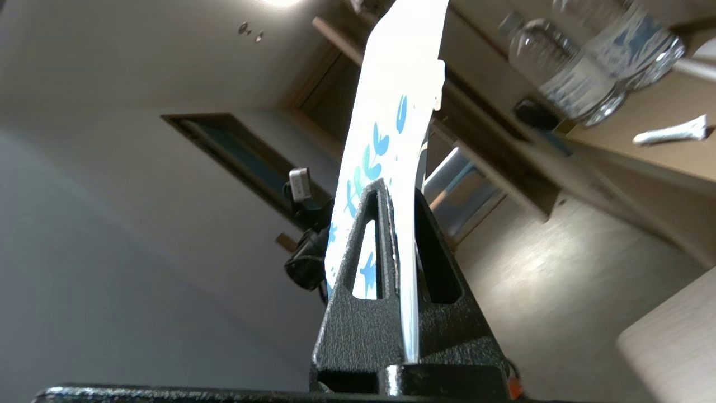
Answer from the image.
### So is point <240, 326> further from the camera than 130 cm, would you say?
Nope.

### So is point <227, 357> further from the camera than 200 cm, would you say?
Nope.

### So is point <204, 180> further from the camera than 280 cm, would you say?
Nope.

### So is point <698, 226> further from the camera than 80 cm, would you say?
Nope.

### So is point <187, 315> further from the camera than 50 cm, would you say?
Yep.

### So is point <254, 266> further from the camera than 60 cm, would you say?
Yep.

